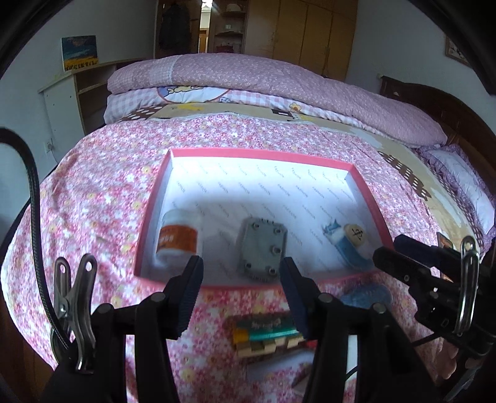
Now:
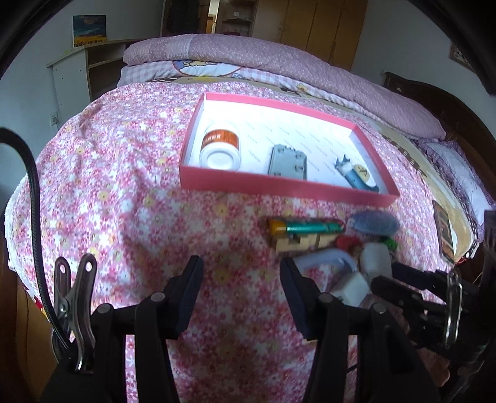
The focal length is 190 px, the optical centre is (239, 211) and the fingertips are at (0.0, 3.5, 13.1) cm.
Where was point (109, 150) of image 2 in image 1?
[79, 228]
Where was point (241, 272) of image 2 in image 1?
[205, 372]
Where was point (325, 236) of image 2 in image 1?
[295, 338]
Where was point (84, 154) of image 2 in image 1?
[57, 232]
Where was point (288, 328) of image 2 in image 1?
out of view
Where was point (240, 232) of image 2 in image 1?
[204, 335]
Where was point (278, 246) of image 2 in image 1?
[240, 354]
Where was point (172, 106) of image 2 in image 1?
[141, 163]
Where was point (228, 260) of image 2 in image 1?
[193, 362]
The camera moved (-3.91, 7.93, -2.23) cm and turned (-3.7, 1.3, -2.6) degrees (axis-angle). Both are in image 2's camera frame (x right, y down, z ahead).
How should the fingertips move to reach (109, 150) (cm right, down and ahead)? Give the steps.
In image 1: (79, 228)
Lens distortion: too large to triangulate
Depth ≈ 19.5 cm
Right of the camera ≈ -16.9 cm
Down from the camera ≈ -8.0 cm
From the fingertips = (right, down, depth) − fingertips = (-16.9, -8.0, 19.5) − (0.0, 3.5, 13.1) = (-16.9, -11.5, 6.4) cm
Is that point where the fingertips would close? no
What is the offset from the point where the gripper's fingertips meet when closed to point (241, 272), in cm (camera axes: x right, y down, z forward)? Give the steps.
In image 1: (205, 372)
Lens distortion: too large to triangulate
Depth ≈ 14.7 cm
Right of the camera = (x − centre x) × depth / focal length = (241 − 239) × 14.7 / 190 = 0.2 cm
Down from the camera = (y − centre y) × depth / focal length = (272 − 211) × 14.7 / 190 = 4.7 cm
From the fingertips = (right, down, depth) − fingertips = (0.2, 4.7, 14.7) − (0.0, 3.5, 13.1) = (0.2, 1.2, 1.6) cm
Is that point where the fingertips would close? maybe
